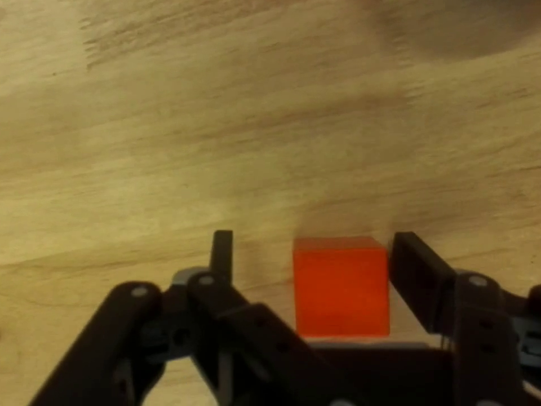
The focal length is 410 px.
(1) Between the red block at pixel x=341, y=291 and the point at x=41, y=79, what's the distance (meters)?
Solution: 0.159 meters
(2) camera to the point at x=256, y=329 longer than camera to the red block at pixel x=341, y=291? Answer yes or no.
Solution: no
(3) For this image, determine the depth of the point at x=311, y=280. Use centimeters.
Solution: 14.9 centimeters
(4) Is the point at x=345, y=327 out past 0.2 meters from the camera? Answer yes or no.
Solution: no
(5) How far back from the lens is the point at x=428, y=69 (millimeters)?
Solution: 170 millimeters
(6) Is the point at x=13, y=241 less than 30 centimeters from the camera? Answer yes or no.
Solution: yes
